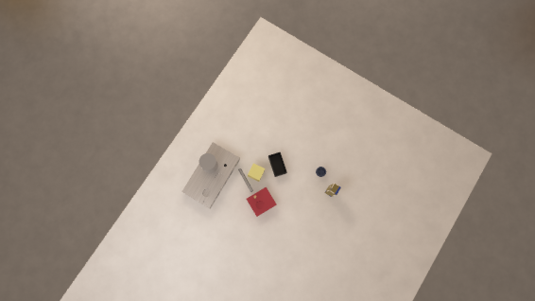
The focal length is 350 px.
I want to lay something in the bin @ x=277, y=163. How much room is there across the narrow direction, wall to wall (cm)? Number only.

3

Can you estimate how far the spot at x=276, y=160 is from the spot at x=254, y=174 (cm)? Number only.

9

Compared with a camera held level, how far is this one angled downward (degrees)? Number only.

78

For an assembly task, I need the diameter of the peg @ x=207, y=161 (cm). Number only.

5

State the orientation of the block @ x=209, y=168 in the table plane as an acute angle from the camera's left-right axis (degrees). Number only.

60

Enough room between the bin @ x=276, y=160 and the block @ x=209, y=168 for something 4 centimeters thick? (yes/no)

yes

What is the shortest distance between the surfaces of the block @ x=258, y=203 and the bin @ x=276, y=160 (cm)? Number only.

4

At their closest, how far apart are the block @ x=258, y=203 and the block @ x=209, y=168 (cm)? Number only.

8

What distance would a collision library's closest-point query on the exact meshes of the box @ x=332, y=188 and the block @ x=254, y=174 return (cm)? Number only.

19

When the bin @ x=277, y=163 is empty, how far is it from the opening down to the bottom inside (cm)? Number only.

2

